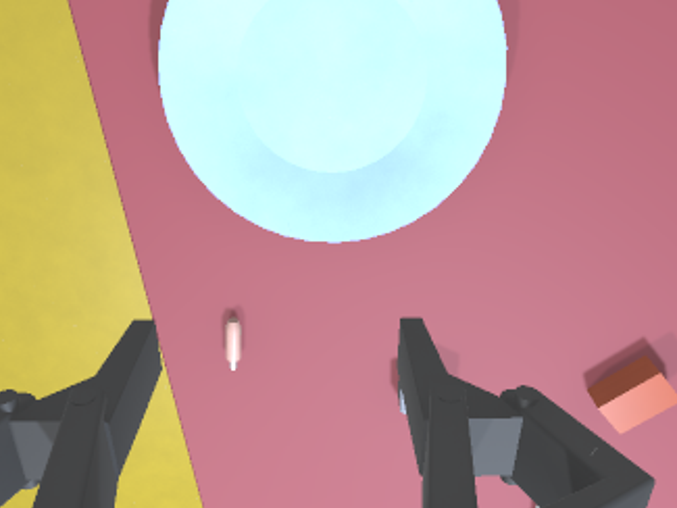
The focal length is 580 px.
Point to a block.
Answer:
(634, 394)

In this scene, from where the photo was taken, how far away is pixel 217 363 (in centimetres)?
47.5

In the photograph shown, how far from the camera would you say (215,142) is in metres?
0.382

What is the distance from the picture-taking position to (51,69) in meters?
1.085

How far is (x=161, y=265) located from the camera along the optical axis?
1.429 ft

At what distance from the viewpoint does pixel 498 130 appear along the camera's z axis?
39.5 cm

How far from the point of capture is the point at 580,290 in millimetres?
449

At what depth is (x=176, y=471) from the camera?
5.040 ft

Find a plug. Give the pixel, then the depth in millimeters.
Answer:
(232, 342), 452 millimeters

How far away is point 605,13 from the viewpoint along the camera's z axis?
36.4 centimetres

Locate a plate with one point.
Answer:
[332,61]
